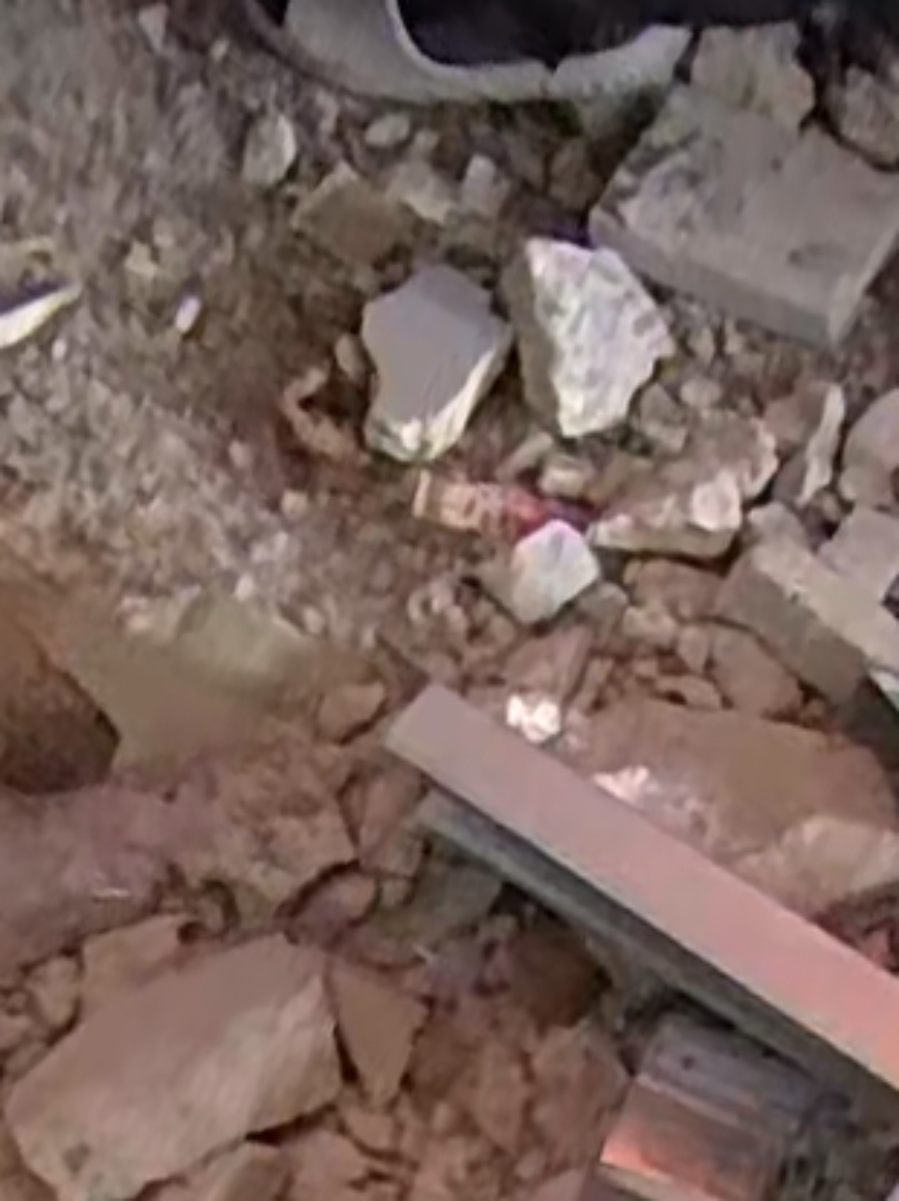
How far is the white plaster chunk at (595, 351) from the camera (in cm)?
93.0
